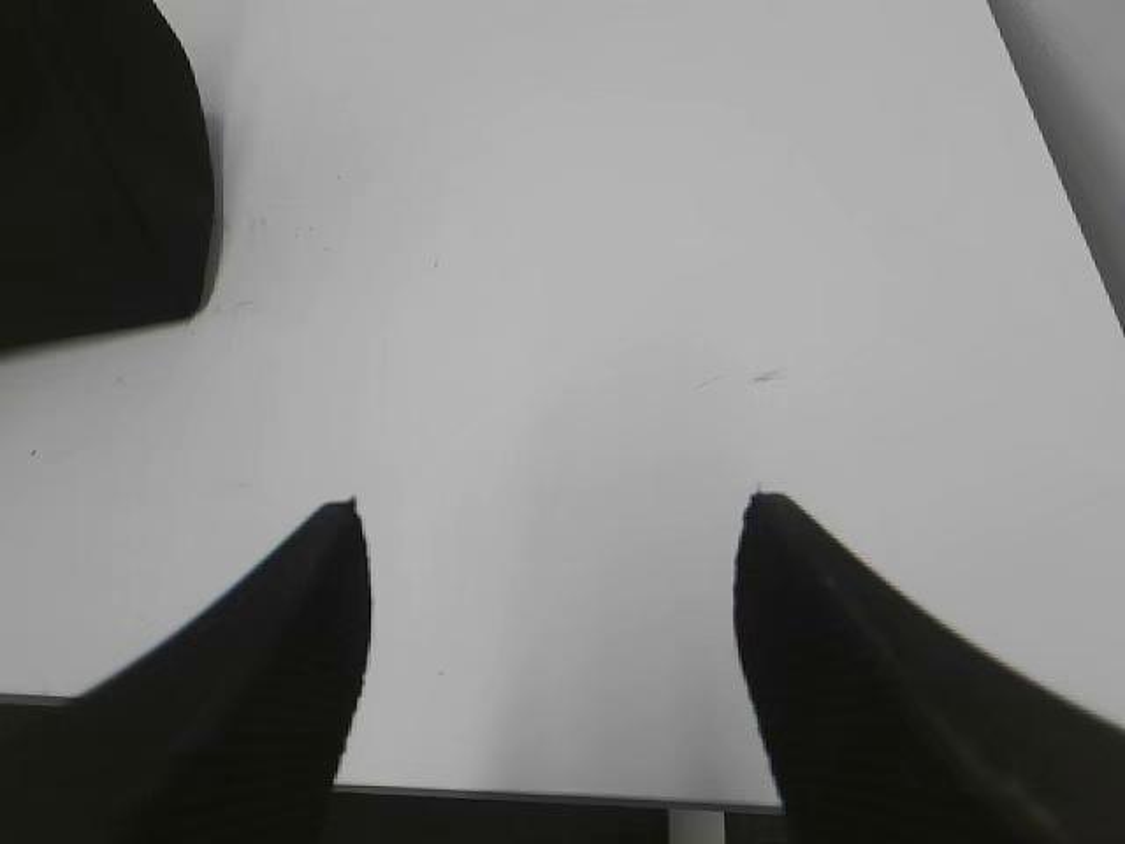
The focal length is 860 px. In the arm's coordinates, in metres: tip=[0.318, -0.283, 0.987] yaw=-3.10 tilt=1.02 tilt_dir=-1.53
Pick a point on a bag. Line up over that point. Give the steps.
Bag: pixel (97, 174)
Spot straight below the gripper: (549, 812)
Gap right in the picture ≈ -0.175 m
Gap up in the picture ≈ 0.218 m
Picture right, in the arm's axes = (cos(yaw), sin(yaw)) = (cos(-3.10), sin(-3.10)) = (-0.999, -0.042)
Picture up, in the arm's axes = (-sin(yaw), cos(yaw)) = (0.042, -0.999)
Move = gap right * picture right + gap up * picture up = -0.175 * (-0.999, -0.042) + 0.218 * (0.042, -0.999) = (0.184, -0.210) m
New position = tip + move = (0.318, -0.283) + (0.184, -0.210) = (0.502, -0.493) m
Distance to move = sqrt(0.184^2 + (-0.210)^2) = 0.279 m
Lined up to begin with (within 0.02 m)? 0.279 >= 0.02, so no
